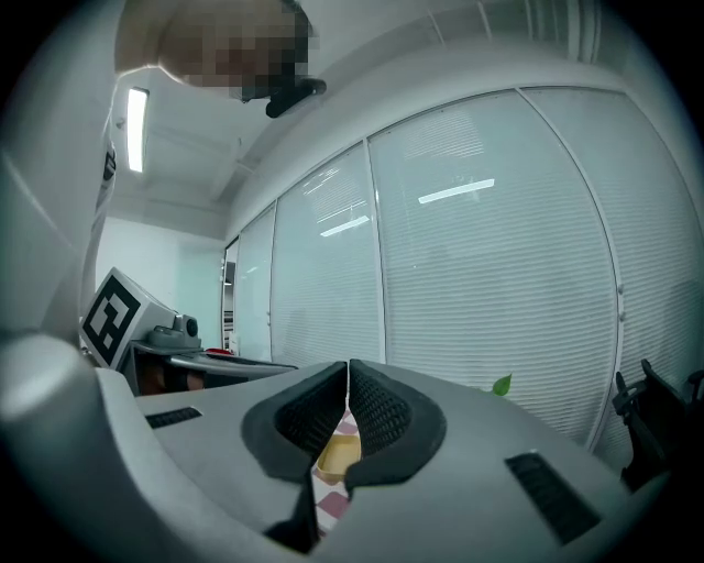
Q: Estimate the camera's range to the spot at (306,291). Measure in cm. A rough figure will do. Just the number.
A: 115
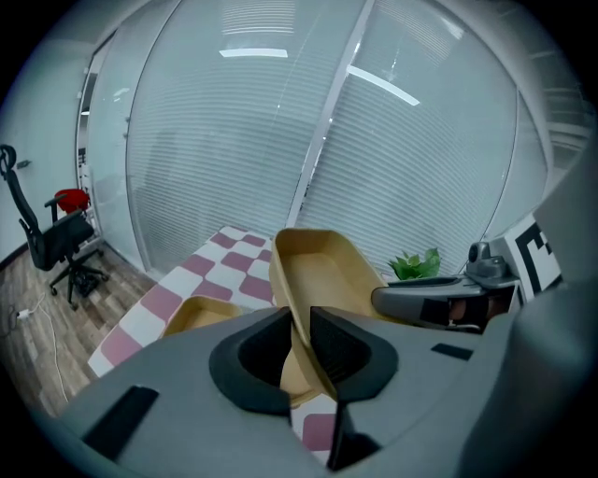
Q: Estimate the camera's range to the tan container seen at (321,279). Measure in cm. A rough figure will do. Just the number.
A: 16
